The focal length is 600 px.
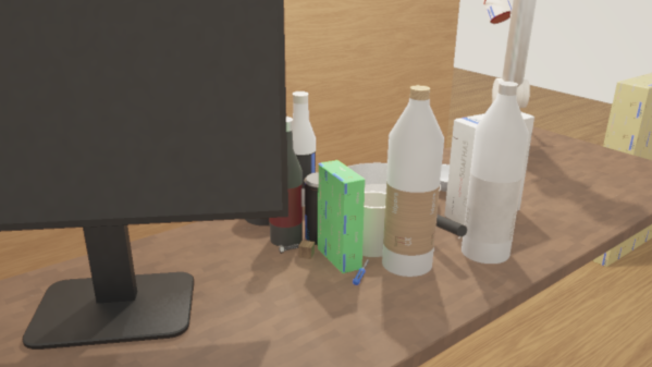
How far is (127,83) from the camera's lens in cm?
79.0

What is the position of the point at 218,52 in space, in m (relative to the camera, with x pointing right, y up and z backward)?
(-0.137, 0.166, -0.790)

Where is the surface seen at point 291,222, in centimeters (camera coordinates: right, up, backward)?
(-6.2, -7.1, -108.4)

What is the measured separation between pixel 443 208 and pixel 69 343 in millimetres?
753

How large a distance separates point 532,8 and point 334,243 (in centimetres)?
82.5

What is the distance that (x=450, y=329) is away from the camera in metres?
0.868

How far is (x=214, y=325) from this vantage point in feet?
2.889

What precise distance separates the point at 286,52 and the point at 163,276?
79.5 cm

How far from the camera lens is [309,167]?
1.237 metres

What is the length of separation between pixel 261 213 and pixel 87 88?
280 millimetres

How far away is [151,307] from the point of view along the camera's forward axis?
905 mm

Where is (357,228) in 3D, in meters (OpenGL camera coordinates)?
(0.052, -0.074, -0.993)

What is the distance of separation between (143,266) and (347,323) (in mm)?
380

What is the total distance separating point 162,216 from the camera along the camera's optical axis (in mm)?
865

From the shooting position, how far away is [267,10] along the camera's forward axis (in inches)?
30.63

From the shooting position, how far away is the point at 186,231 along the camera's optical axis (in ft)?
3.794

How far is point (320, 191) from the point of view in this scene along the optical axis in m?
1.038
